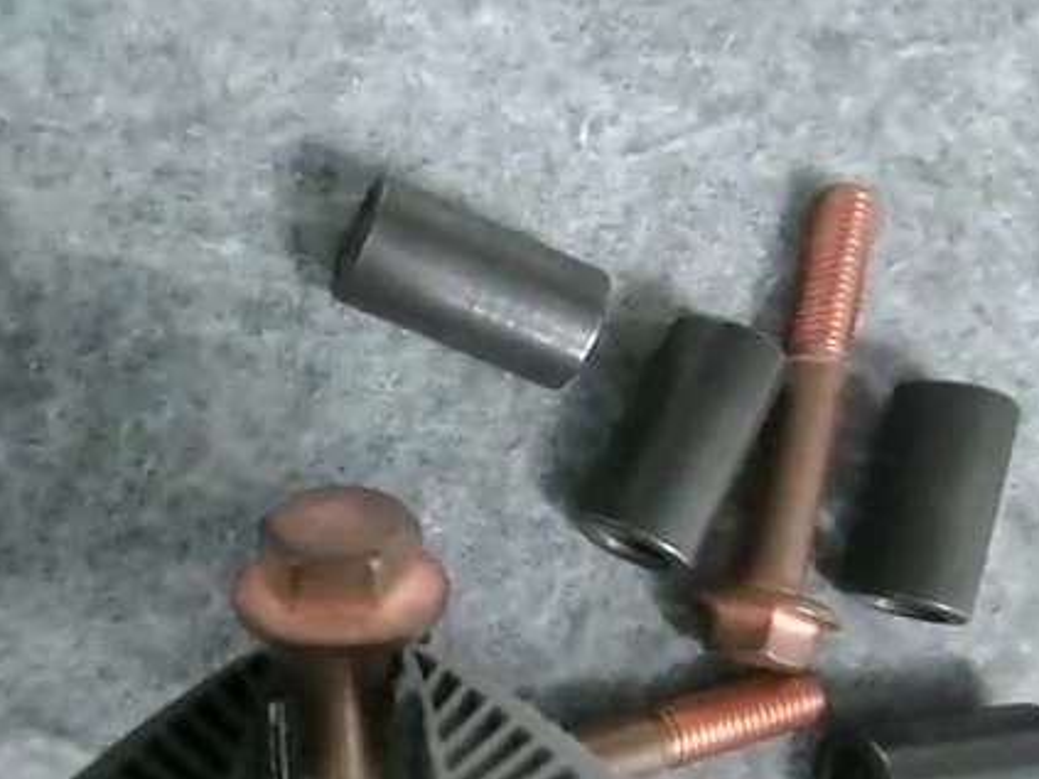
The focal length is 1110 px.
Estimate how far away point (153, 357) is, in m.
0.149
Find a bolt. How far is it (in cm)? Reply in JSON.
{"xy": [342, 593], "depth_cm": 11.2}
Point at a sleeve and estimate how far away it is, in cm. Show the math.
Position in the image: (470, 281)
Edges: (445, 346), (496, 221)
Size in pixels = √((496 - 445)² + (346 - 221)²) = 135 px
Actual size ≈ 1.8 cm
Depth = focal length × actual size / size in pixels = 1110 × 1.8 / 135 = 14.8 cm
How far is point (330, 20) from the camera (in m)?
0.157
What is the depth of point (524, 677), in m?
0.160
